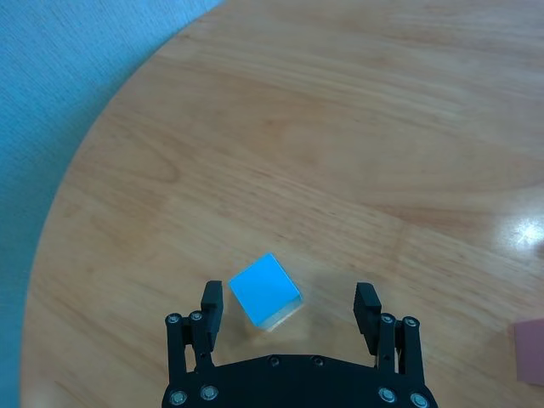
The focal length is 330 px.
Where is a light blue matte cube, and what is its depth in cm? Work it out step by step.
Pixel: (267, 293)
Edge pixels: (244, 308), (288, 277)
Apparent size = sqrt((288 - 244)^2 + (308 - 277)^2) = 54 px
Physical size: about 3.0 cm
Depth = focal length * physical size / apparent size = 330 * 3.0 / 54 = 18.3 cm
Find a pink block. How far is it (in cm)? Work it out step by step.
Pixel: (528, 331)
Edge pixels: (529, 320), (529, 382)
Apparent size = 382 - 320 = 62 px
Physical size: about 3.1 cm
Depth = focal length * physical size / apparent size = 330 * 3.1 / 62 = 16.5 cm
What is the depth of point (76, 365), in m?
0.217
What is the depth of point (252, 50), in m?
0.309
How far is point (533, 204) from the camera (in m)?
0.211
